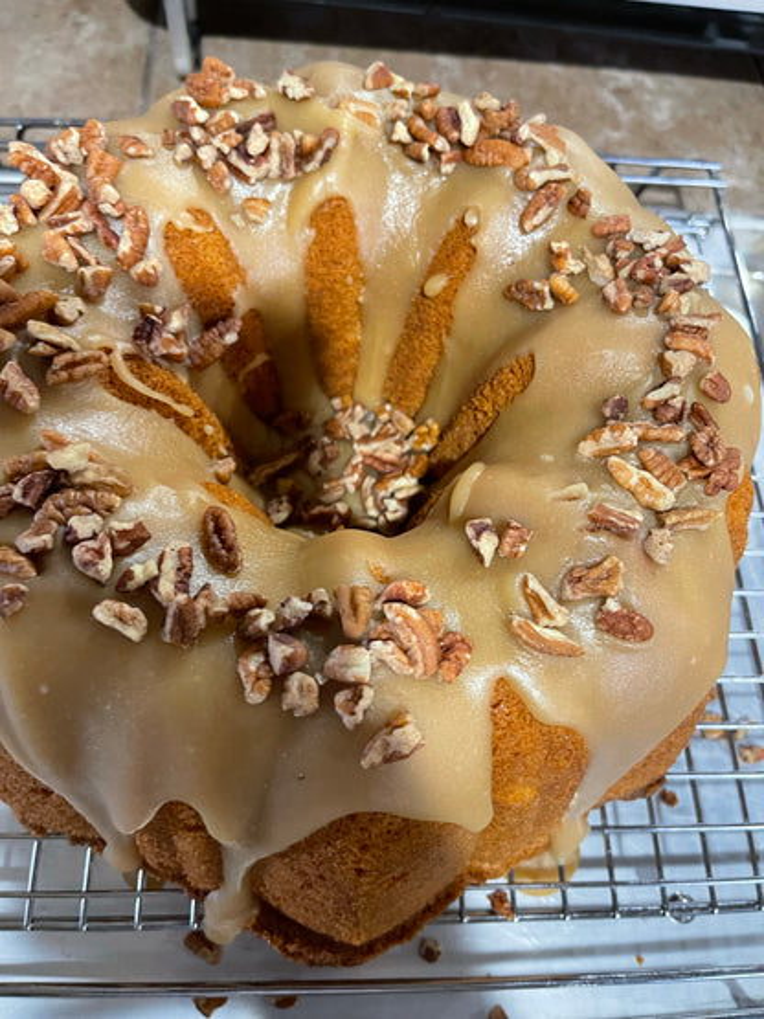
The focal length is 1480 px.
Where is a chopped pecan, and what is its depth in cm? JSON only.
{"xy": [414, 638], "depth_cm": 40.8}
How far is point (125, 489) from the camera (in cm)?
42.4
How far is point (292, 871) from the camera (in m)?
0.435
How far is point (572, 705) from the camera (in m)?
0.421
